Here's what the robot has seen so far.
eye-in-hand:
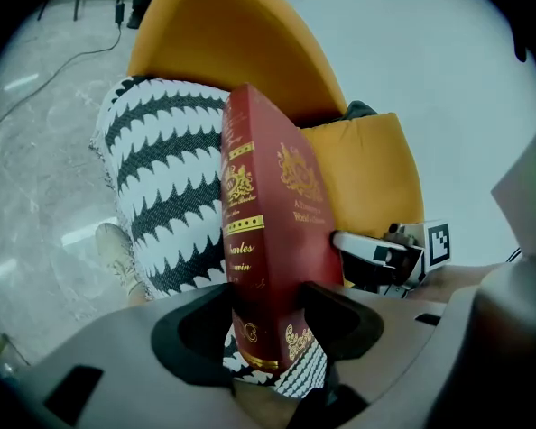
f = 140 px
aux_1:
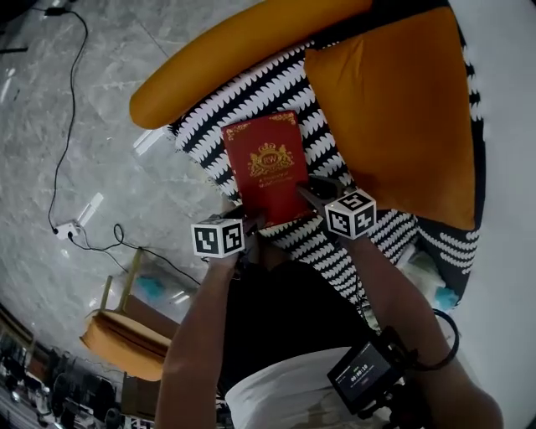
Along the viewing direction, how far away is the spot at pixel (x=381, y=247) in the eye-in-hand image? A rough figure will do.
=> About 6 inches
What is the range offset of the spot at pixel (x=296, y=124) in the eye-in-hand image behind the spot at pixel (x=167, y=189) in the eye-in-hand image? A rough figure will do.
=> About 10 inches
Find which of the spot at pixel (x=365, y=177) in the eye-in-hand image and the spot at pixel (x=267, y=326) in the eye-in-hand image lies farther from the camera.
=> The spot at pixel (x=365, y=177) in the eye-in-hand image
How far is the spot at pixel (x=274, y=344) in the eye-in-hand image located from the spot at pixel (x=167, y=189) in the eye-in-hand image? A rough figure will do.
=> About 7 inches
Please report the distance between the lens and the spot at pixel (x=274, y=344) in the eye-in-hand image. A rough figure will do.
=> About 3 inches
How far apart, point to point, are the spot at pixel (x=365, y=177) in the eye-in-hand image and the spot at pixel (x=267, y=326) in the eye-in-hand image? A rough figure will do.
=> About 14 inches
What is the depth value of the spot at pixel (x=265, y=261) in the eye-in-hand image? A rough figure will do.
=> About 4 inches
